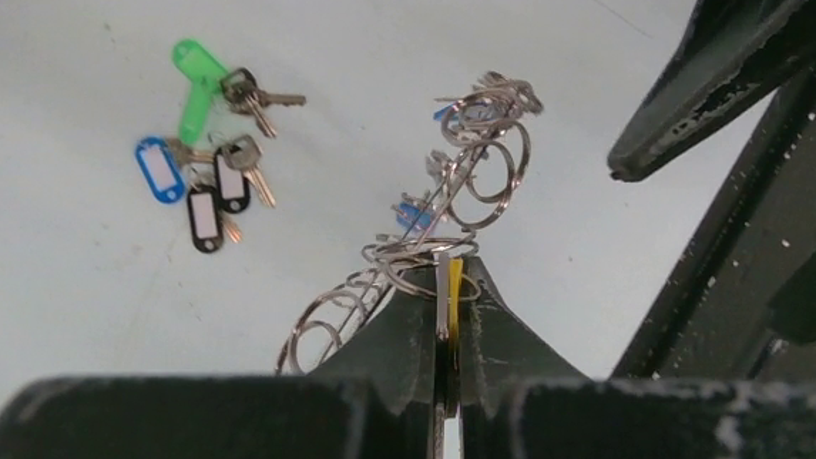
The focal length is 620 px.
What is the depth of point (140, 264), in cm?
42.6
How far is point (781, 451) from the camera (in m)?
0.032
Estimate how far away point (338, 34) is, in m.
0.427
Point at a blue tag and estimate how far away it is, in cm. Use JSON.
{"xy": [153, 154], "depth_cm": 42.2}
